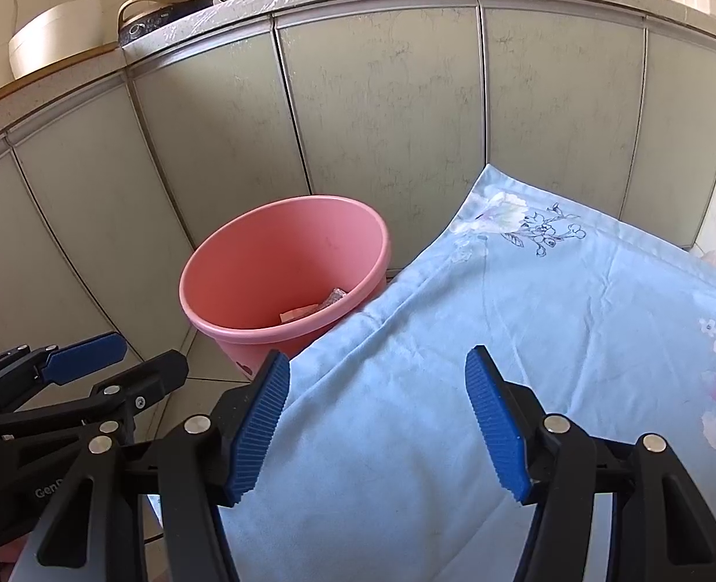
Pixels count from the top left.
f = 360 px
How far from the light blue floral tablecloth at <549, 343> is pixel <401, 234>? Report lengths in inches. Digits only.
Answer: 25.2
Range to the light blue floral tablecloth at <549, 343>? Report lengths in inches. Digits only.
Answer: 9.2
please estimate depth for pixel <325, 184>
Report lengths in inches. Digits only.
Answer: 30.3
